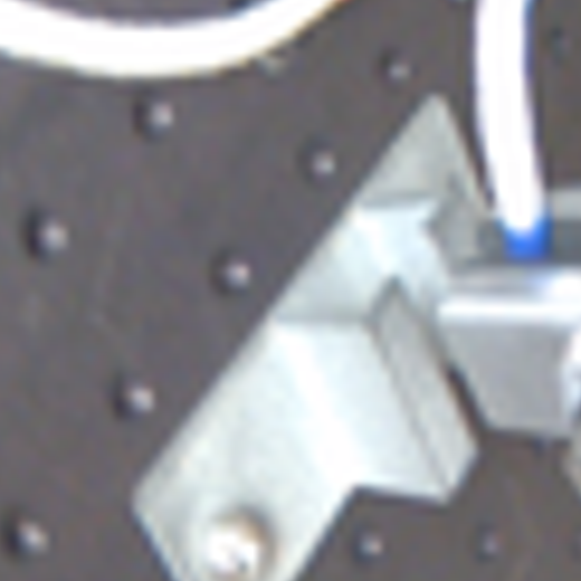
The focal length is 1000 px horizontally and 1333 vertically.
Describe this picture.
A blurry close-up shows a bent metal bracket fixed to a dark, dotted surface, with white tubes or cables and another metal part nearby.
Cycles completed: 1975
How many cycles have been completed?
1975 cycles
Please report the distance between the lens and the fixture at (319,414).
179 millimeters.
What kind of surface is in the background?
It is a dark surface dotted with a regular pattern of small round spots.
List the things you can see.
metal bracket, screw head, white tubes or cables, blue collar, silver metal part, dotted dark surface
